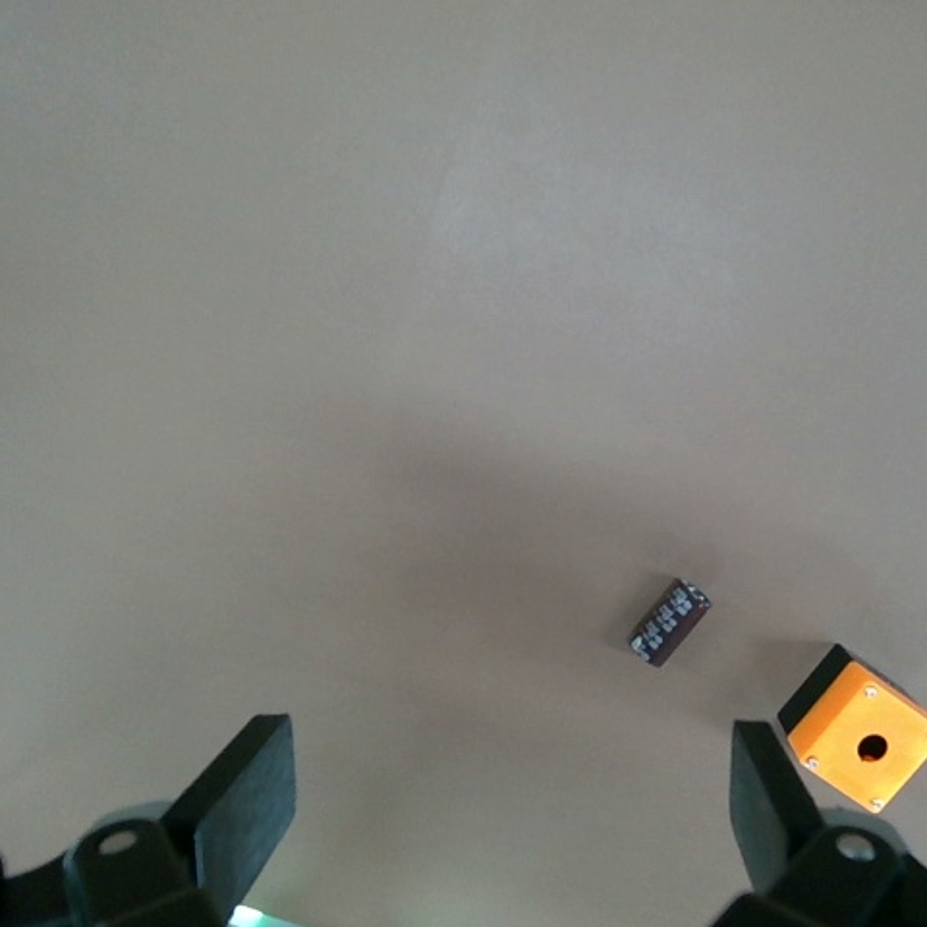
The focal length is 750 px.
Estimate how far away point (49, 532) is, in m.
0.555
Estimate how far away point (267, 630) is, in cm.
56.8
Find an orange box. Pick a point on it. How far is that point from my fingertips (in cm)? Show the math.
Where the fingertips would meet: at (519, 738), depth: about 16.4 cm
Orange box: at (864, 727), depth: about 51.3 cm
Ahead = object depth - fingertip depth = 51.3 - 16.4 = 34.9 cm
Right of the fingertips: about 21.5 cm
Down from the fingertips: about 12.0 cm
Straight-line distance = sqrt(ahead^2 + right^2 + down^2) = sqrt(34.9^2 + 21.5^2 + 12.0^2) = 42.7 cm
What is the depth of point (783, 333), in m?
0.522
